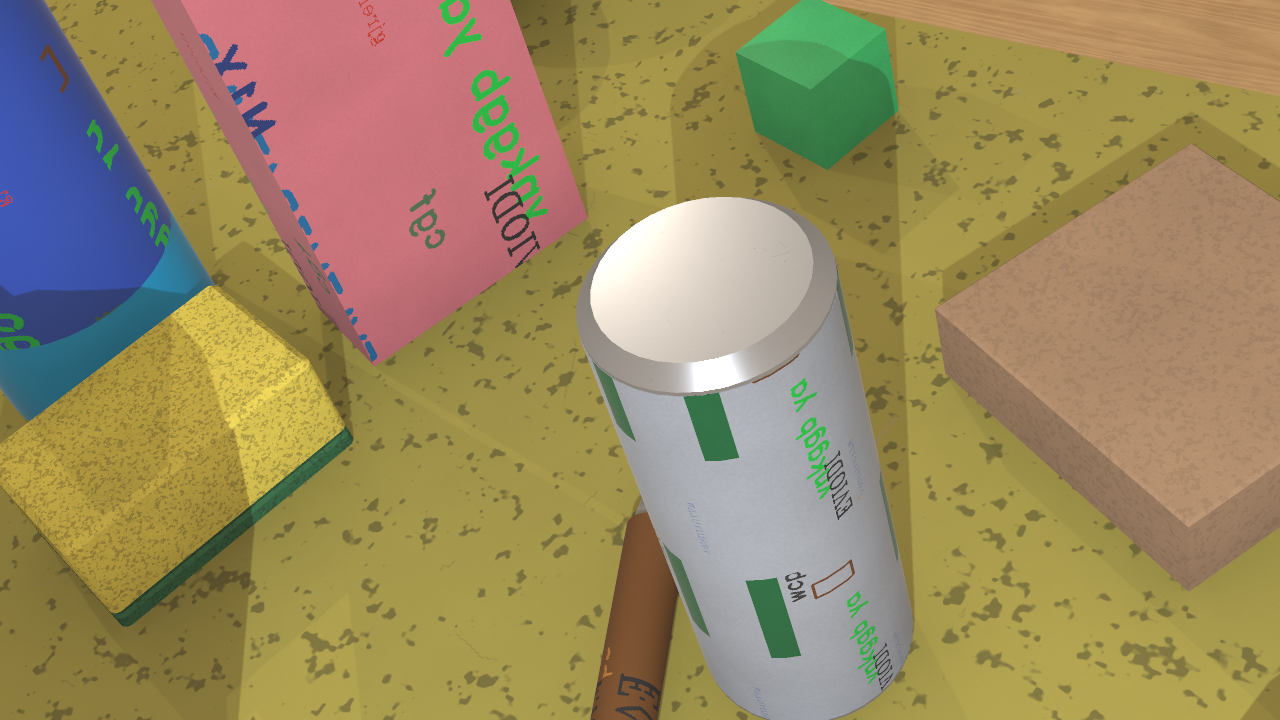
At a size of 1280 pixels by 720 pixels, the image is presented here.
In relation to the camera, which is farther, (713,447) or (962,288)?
(962,288)

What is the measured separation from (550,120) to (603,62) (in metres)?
0.092

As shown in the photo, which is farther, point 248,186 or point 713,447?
point 248,186

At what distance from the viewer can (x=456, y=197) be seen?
0.524 m

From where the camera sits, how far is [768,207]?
1.146ft

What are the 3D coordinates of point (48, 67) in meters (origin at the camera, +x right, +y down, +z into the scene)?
(-0.166, -0.082, 0.484)

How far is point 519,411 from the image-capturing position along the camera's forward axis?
0.513 m

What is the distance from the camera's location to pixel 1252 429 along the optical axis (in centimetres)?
41.4

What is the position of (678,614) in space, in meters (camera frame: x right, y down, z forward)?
(0.010, 0.067, 0.452)

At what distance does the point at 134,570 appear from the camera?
0.484 metres

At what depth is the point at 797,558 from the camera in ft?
1.206

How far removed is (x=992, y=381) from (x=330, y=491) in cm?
19.5

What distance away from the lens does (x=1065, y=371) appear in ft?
1.438

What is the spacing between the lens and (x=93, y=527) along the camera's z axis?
469 millimetres

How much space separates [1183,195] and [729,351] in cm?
19.8

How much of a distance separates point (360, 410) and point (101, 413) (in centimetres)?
7.6

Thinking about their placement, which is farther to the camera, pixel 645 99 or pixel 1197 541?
pixel 645 99
